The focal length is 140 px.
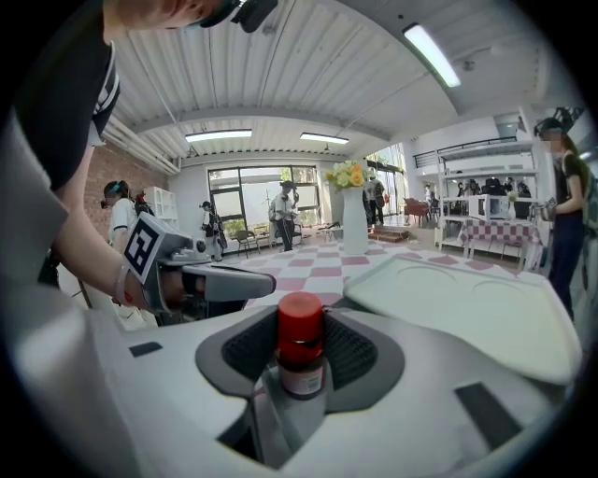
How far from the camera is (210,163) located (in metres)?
3.536

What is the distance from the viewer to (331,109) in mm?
2176

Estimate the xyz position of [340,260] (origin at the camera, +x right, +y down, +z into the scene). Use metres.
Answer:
(0.138, 0.083, 0.459)

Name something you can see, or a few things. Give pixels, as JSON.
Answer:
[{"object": "small bottle", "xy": [301, 349]}]

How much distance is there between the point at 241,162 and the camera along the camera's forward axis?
3889 millimetres

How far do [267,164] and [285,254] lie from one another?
14.354 feet

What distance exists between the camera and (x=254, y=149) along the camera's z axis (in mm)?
3659

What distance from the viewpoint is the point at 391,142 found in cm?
306.9

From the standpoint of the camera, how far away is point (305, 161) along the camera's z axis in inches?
173.02

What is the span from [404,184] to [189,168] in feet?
26.878

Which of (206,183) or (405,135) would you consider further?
(206,183)

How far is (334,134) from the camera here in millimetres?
3208

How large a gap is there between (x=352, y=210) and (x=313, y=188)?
456.4 cm

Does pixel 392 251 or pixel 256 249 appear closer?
pixel 392 251

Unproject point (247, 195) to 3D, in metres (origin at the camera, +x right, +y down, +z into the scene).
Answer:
(-1.658, -1.259, 4.202)

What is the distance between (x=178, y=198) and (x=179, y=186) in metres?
0.360

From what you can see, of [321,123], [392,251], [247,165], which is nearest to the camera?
[392,251]

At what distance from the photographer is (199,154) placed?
313.9 cm
